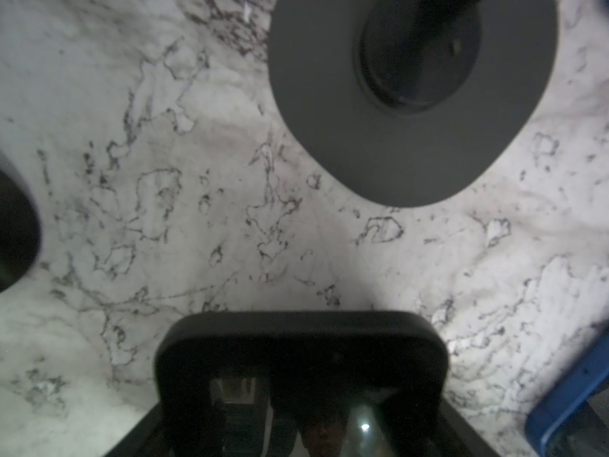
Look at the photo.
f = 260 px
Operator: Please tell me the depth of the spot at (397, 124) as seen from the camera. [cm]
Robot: about 7.0 centimeters
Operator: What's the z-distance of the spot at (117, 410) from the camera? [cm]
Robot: about 8.5 centimeters
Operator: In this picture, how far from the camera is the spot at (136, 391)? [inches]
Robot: about 3.3 inches
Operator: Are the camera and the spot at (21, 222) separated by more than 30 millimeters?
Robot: yes
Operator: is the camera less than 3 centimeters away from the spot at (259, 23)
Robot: no
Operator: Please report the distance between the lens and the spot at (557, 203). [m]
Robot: about 0.078 meters
